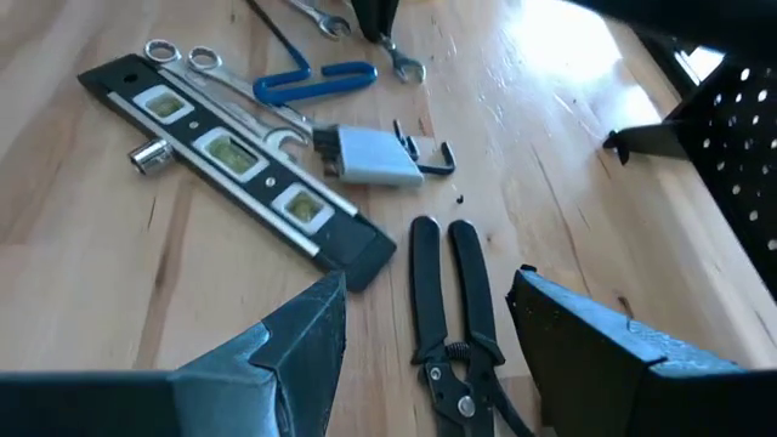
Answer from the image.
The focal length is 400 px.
### Is the black pliers seen at [477, 298] on the left or right of the gripper as seen in the photo?
Right.

### Would the hand remain short of the black pliers seen at [477, 298] following a 50 millimetres forward move along its axis?
Yes.

### In image space from the wrist cam, does the gripper go up or down toward the black pliers seen at [477, 298]?
Down.

